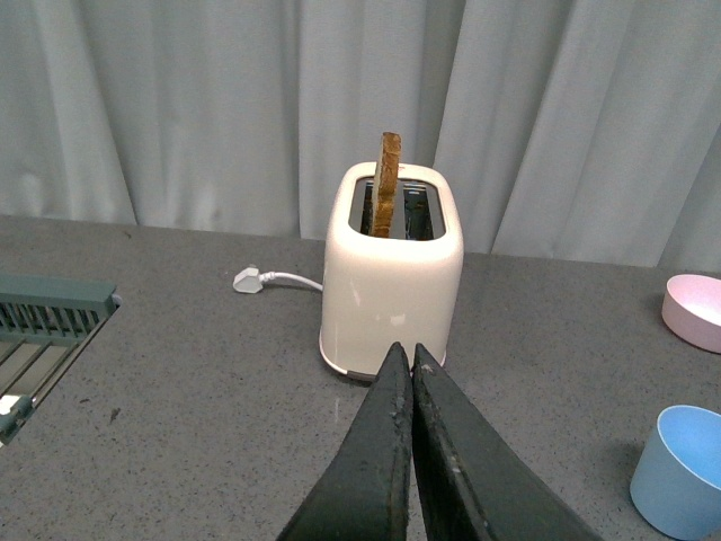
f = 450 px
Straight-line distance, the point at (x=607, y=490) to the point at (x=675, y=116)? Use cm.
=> Approximately 47.8 centimeters
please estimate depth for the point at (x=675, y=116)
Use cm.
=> Approximately 57.6 centimeters
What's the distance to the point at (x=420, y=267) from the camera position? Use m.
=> Approximately 0.384 meters
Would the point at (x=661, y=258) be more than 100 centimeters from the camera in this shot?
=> Nope
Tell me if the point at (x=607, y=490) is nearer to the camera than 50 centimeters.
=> Yep
